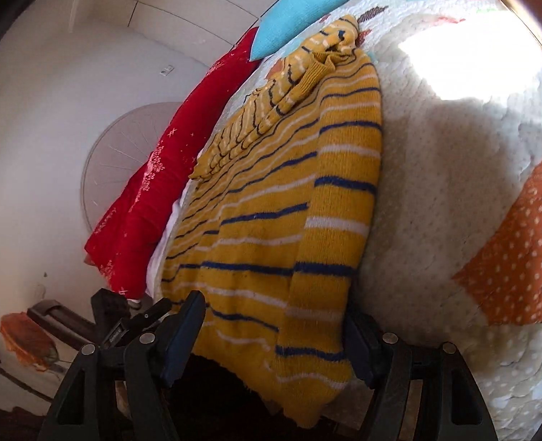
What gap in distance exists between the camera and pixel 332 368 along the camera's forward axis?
8.1 centimetres

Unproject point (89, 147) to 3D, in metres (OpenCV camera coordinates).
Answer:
(-1.342, -0.581, 1.173)

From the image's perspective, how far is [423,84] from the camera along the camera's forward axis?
0.332 feet

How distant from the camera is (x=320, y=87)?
176mm

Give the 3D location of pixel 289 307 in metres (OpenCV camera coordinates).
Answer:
(0.009, 0.040, 0.097)

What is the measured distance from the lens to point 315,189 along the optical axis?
0.375 feet

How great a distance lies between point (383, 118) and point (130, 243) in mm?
729

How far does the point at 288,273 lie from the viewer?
12.9 centimetres

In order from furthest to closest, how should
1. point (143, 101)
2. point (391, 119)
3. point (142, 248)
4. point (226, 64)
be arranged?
point (143, 101), point (226, 64), point (142, 248), point (391, 119)

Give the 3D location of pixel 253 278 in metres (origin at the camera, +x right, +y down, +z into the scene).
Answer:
(-0.012, 0.040, 0.147)

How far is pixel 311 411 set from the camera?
77 millimetres

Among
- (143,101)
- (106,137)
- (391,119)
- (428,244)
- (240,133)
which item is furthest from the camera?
(143,101)

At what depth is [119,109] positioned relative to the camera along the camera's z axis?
4.472 feet

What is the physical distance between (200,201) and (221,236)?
0.226m

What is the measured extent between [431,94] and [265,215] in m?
0.148

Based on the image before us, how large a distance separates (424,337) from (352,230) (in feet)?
0.198

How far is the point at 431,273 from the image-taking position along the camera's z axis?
0.072 meters

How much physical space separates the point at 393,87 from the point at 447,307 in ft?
0.489

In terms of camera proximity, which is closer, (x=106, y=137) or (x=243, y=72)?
(x=243, y=72)

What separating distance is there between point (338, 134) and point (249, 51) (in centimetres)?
108.2

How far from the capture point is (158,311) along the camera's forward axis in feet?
0.813

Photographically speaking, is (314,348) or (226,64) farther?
(226,64)

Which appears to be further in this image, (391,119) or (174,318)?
(391,119)
